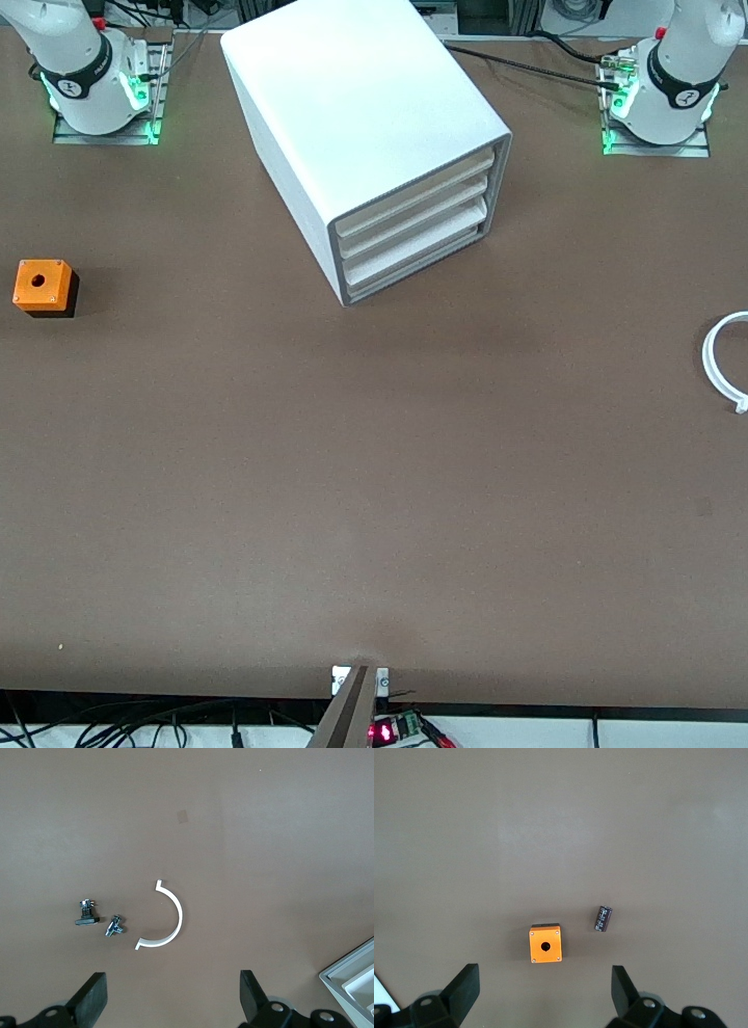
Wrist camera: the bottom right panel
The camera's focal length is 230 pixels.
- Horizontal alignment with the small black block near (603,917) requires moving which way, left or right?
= right
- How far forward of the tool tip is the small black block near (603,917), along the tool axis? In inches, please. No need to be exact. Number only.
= 16
